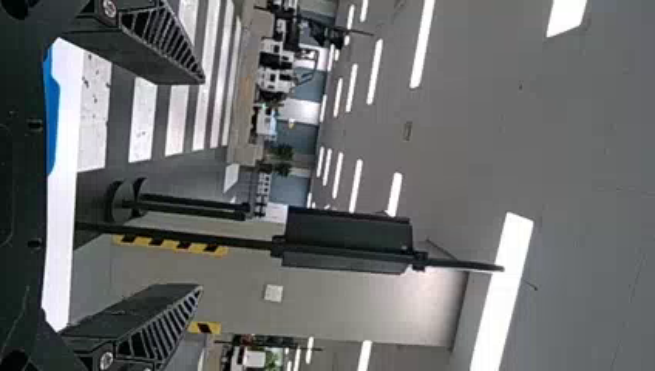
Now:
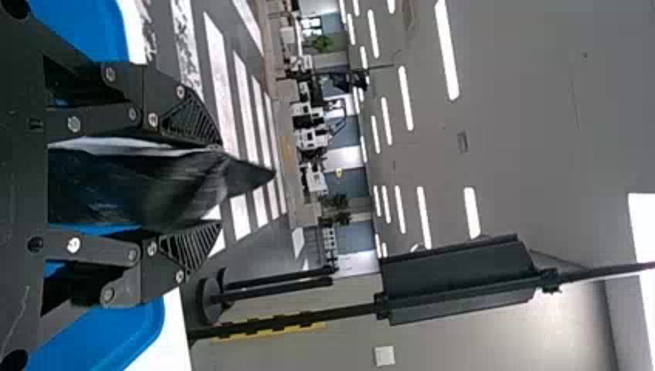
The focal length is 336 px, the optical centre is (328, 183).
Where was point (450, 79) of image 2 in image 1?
[416, 68]
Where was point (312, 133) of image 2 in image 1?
[276, 76]
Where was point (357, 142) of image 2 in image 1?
[318, 100]
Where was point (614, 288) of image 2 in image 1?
[472, 281]
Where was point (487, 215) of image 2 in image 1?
[406, 202]
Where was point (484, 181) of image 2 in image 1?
[413, 171]
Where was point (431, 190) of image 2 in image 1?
[368, 166]
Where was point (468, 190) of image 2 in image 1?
[397, 176]
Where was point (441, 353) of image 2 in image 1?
[322, 301]
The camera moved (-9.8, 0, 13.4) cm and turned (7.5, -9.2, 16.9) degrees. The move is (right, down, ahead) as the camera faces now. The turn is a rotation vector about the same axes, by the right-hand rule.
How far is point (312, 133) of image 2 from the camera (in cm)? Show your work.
Same point in image 1: (276, 76)
Lens distortion: small
Without the rotation = (276, 76) rotated by (-7.5, 9.2, -16.9) degrees = (309, 135)
Disparity in x = 309 - 312 = -3 px, too small to triangulate
Depth ≈ 836.8 cm
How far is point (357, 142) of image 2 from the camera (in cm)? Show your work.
Same point in image 1: (318, 100)
Lens distortion: small
Without the rotation = (318, 100) rotated by (-7.5, 9.2, -16.9) degrees = (354, 143)
Disparity in x = 354 - 357 = -3 px, too small to triangulate
Depth ≈ 1035.8 cm
